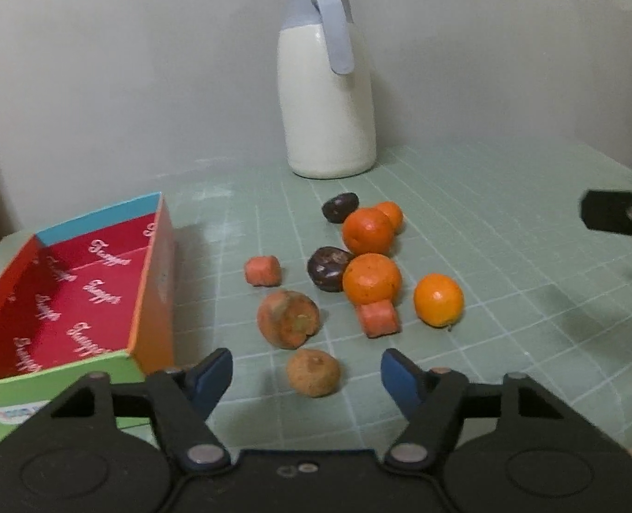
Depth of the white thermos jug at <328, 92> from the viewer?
Around 0.386 meters.
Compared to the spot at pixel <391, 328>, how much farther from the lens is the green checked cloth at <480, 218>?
Around 0.125 meters.
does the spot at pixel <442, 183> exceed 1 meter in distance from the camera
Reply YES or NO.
NO.
